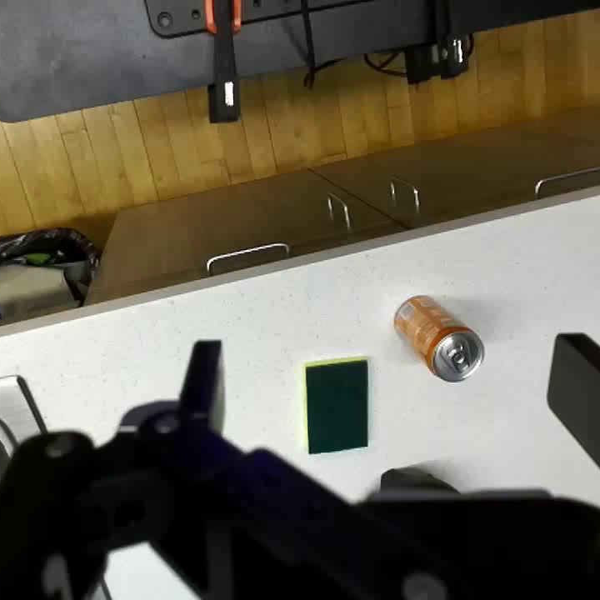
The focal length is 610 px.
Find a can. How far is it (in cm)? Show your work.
Pixel: (443, 340)
Endpoints: (420, 355), (457, 318)
Size in the image = sqrt((457 - 420)^2 + (355 - 318)^2) = 52 px
Real size: about 5.3 cm
Distance from the camera = focal length * real size / size in the image = 610 * 5.3 / 52 = 62.2 cm
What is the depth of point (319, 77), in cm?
143.5
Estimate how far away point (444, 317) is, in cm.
62.2
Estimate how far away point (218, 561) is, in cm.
9.9
